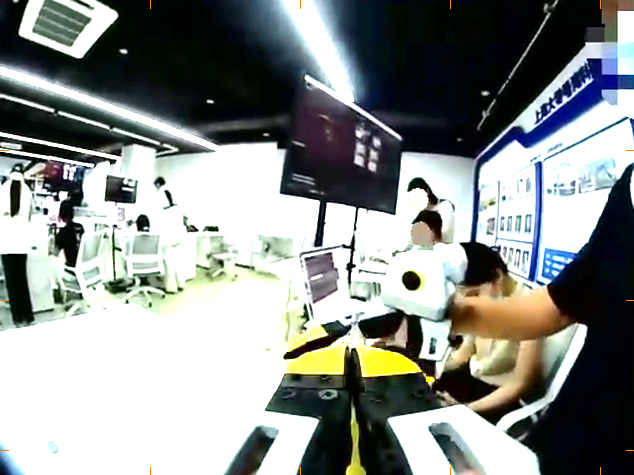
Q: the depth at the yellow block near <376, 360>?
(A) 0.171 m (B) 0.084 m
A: (B)
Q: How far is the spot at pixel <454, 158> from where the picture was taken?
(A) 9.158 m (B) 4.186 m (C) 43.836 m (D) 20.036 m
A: (B)
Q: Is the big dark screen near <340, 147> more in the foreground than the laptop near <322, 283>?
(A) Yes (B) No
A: (A)
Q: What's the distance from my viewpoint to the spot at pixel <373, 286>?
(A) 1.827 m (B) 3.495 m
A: (A)
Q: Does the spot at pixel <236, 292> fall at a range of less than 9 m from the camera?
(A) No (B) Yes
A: (B)
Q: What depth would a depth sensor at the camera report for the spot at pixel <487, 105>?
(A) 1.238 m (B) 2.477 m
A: (B)
